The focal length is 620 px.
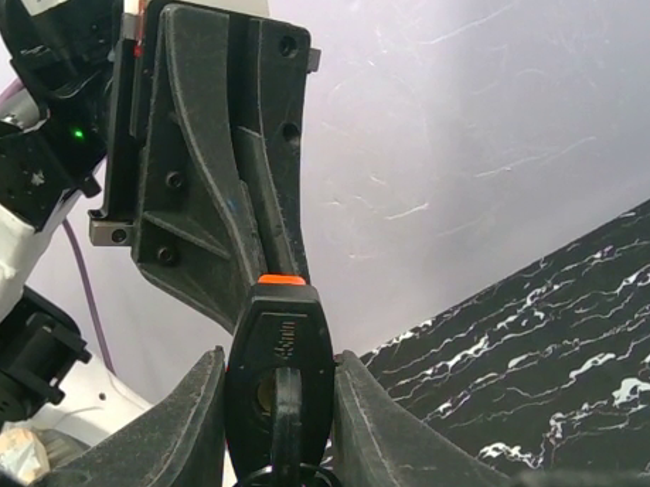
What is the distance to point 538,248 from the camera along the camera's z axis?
868 mm

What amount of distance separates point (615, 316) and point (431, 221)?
0.840 feet

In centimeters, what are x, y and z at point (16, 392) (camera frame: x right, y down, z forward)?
(-25.0, 12.1, 47.4)

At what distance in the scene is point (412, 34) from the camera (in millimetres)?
740

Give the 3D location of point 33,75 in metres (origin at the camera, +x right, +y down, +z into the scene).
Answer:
(-0.141, -0.081, 0.293)

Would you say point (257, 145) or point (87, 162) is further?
point (87, 162)

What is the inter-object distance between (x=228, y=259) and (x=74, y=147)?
15.7 centimetres

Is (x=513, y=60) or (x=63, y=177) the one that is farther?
(x=513, y=60)

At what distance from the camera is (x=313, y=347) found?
0.130 meters

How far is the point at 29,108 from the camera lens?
0.314m

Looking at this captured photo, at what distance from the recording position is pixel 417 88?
768mm

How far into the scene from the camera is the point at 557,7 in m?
0.756

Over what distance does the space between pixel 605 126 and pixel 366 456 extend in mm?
848

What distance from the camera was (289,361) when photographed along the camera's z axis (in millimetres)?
129

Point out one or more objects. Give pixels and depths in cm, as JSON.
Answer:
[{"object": "dark key", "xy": [286, 429], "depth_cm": 12.3}]

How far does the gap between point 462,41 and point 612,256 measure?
12.96 inches

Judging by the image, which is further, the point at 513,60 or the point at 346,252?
the point at 346,252

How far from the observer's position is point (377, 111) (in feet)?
2.529
